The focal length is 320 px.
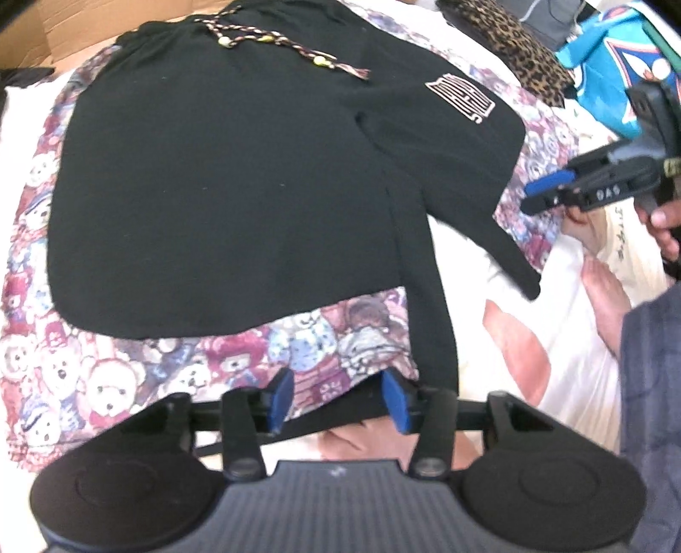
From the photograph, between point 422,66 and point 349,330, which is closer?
point 349,330

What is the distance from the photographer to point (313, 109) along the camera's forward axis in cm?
21.7

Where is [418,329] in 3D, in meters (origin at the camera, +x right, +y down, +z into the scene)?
(0.047, 0.017, 0.189)

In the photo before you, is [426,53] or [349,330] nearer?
[349,330]

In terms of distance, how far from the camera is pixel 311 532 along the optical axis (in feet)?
0.136

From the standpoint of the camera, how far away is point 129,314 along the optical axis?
0.164 metres

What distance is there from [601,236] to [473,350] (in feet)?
0.812

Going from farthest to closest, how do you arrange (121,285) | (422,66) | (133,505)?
(422,66), (121,285), (133,505)

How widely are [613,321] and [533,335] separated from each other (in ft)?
0.364

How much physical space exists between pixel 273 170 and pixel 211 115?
0.076 meters

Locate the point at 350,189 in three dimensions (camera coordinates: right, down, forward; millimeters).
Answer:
(7, -74, 204)

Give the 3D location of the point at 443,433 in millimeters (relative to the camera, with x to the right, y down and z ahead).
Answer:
(26, 33, 71)

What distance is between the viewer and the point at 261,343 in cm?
17.8

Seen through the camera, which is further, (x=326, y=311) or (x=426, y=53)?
(x=426, y=53)

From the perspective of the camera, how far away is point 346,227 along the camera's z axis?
197 mm

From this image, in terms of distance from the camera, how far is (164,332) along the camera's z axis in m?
0.168

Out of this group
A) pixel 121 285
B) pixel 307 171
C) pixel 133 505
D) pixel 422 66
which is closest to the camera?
pixel 133 505

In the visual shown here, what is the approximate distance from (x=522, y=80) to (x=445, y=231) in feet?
1.161

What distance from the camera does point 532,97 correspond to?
0.294m

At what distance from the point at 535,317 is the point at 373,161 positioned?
17.2 cm

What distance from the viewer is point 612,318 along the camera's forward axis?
8.65 inches

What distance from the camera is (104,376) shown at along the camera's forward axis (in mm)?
155

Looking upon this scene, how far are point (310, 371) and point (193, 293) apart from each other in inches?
3.25
